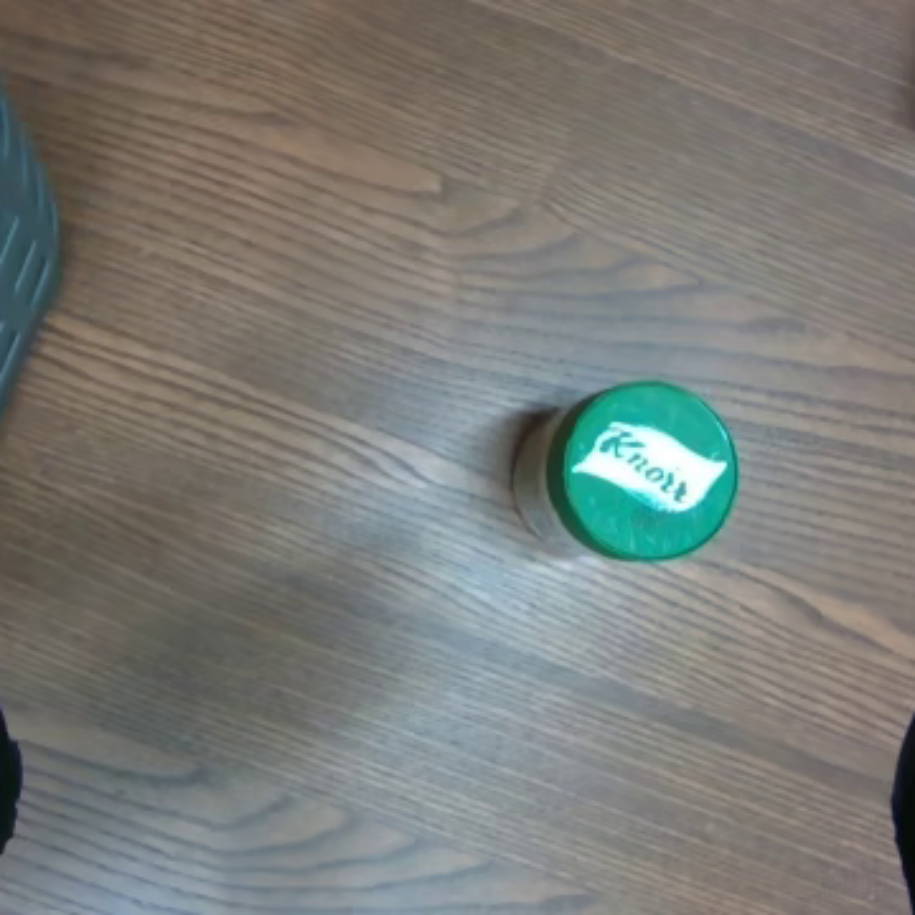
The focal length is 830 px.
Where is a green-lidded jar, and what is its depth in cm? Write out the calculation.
Location: (626, 461)
Edges: (626, 385), (626, 560)
Apparent size = 560 - 385 = 175 px
Physical size: about 6.3 cm
Depth = focal length * physical size / apparent size = 830 * 6.3 / 175 = 29.9 cm
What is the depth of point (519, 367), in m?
0.381
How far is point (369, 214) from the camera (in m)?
0.380
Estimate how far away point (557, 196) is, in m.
0.389
